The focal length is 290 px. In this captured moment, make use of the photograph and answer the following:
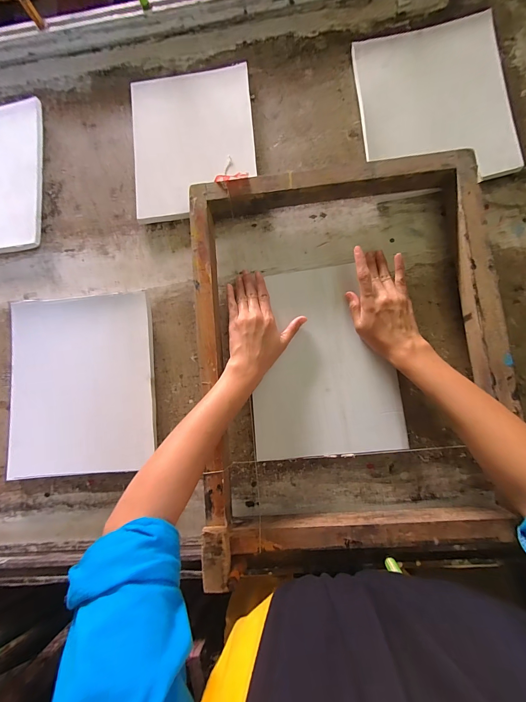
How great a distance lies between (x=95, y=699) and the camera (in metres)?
0.17

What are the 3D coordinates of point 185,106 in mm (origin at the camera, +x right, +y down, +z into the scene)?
(-130, -414, 506)

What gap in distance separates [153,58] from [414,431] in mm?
772

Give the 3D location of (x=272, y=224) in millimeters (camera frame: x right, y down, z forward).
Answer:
(15, -201, 472)

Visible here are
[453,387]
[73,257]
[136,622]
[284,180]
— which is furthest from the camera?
[73,257]

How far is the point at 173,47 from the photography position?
0.54 m

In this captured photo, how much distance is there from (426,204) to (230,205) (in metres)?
0.29

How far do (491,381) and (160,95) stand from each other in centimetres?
67.7

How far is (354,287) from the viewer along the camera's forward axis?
429 mm

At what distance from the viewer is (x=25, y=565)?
403 mm

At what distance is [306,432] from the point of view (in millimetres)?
412

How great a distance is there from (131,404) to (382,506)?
38.4 cm

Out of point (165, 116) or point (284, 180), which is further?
point (165, 116)

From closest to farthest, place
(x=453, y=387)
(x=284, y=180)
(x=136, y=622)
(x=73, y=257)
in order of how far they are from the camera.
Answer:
(x=136, y=622)
(x=453, y=387)
(x=284, y=180)
(x=73, y=257)

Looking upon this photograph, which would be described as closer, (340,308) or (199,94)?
(340,308)

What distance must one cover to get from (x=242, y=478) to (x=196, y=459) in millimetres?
139

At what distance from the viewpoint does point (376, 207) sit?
45.6 cm

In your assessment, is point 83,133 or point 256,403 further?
point 83,133

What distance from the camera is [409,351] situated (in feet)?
1.20

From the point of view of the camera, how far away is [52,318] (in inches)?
18.50

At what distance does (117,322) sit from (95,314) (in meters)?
0.04

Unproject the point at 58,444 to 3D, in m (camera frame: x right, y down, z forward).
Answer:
(-0.311, 0.143, 0.451)

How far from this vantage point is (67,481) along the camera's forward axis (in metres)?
0.45
